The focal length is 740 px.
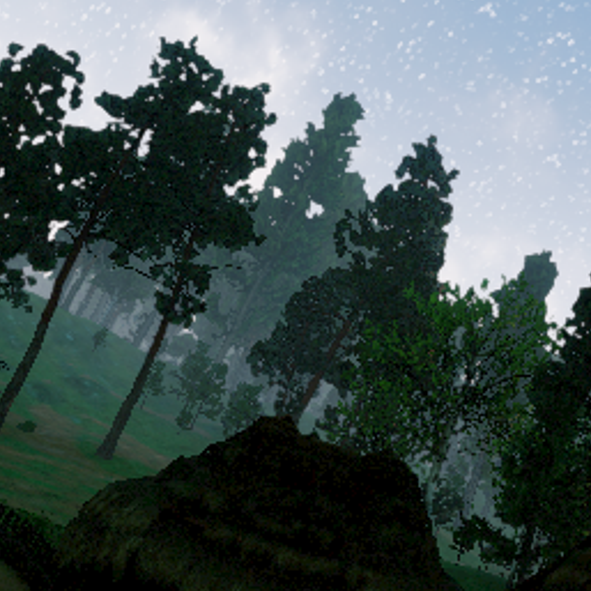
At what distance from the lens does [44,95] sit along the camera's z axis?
69260 millimetres

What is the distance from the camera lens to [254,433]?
50.1 ft

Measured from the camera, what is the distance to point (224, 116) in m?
73.4

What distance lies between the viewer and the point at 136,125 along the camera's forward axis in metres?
71.4

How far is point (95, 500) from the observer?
14.2 meters

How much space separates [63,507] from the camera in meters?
41.3

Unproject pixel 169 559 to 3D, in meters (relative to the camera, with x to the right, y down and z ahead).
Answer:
(-1.93, 4.35, 12.98)

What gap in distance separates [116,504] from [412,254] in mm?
64433

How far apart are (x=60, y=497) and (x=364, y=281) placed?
3864cm

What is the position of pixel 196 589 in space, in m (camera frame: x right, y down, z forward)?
(-1.46, 4.76, 12.66)

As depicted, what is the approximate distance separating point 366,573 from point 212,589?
2475mm

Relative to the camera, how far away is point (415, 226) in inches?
3035

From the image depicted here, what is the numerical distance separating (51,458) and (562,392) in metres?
36.9

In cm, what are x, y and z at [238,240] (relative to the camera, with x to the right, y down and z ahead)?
(-444, -484, 6727)

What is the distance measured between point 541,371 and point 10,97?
46273mm

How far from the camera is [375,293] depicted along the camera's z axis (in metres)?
76.3

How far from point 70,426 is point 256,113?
117 feet

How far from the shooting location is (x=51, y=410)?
8429 cm
